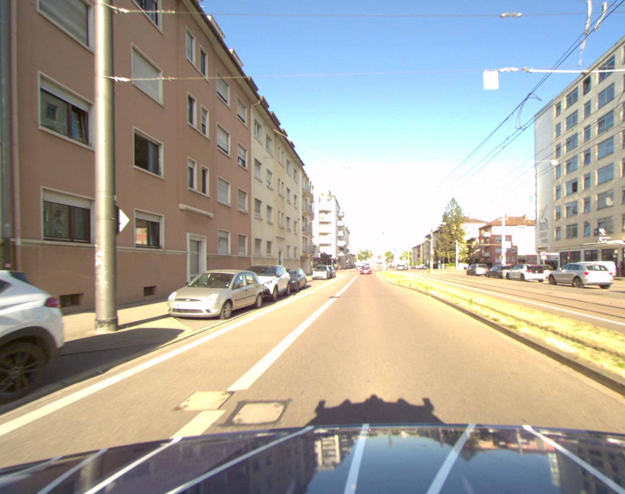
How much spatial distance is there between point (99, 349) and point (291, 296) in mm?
11027

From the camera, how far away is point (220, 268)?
19.7 meters

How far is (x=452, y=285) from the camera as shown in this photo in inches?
870

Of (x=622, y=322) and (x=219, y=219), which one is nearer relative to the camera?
(x=622, y=322)

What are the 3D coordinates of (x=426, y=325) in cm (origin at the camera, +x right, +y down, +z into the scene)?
(313, 210, 795)

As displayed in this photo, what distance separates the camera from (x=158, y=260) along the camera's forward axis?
47.5 ft

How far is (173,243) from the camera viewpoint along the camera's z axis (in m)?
15.4

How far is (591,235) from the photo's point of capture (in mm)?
31341

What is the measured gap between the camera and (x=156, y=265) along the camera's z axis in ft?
46.8

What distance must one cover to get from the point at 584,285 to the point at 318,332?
60.6 feet

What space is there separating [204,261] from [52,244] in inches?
304

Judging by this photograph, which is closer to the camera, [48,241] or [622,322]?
[622,322]

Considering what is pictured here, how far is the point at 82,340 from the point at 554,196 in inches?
1991

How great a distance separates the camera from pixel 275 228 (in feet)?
99.1

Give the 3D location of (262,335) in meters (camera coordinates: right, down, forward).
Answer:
(-1.14, 2.21, 7.99)

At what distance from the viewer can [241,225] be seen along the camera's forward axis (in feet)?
74.8

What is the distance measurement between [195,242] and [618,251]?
39365 millimetres

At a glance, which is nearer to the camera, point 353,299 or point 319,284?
point 353,299

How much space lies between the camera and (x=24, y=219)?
9570 millimetres

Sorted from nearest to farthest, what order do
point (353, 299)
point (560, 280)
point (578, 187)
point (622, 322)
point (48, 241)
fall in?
point (622, 322), point (48, 241), point (353, 299), point (560, 280), point (578, 187)

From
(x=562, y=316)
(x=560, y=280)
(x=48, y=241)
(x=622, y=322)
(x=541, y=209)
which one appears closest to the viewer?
(x=622, y=322)

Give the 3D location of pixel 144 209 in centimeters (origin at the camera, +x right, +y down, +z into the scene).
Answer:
(-635, -139, 1378)

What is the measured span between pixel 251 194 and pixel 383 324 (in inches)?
723
